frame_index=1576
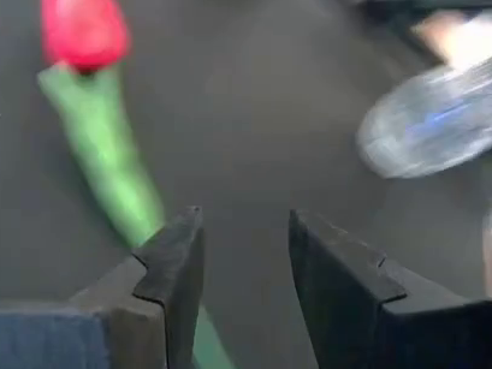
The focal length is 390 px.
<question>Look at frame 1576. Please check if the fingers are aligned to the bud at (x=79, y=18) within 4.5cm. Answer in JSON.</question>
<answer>{"value": false}</answer>
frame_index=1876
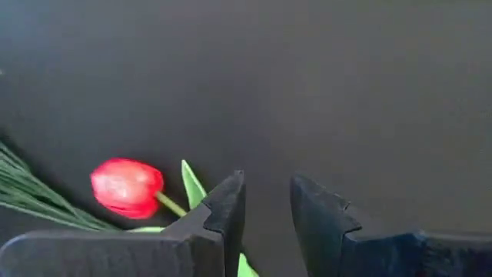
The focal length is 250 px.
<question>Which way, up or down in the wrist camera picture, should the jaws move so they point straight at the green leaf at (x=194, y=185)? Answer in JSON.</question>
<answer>{"value": "down"}</answer>
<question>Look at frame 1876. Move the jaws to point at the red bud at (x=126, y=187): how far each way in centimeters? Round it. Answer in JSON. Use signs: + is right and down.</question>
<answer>{"right_cm": -9, "down_cm": 3}</answer>
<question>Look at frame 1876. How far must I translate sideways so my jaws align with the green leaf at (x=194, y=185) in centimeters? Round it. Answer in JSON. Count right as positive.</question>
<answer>{"right_cm": -5}</answer>
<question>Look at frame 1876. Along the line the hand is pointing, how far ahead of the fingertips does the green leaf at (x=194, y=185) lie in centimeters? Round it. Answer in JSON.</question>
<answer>{"value_cm": 6}</answer>
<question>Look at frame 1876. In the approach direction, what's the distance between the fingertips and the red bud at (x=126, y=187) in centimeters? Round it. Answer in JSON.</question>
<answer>{"value_cm": 4}</answer>
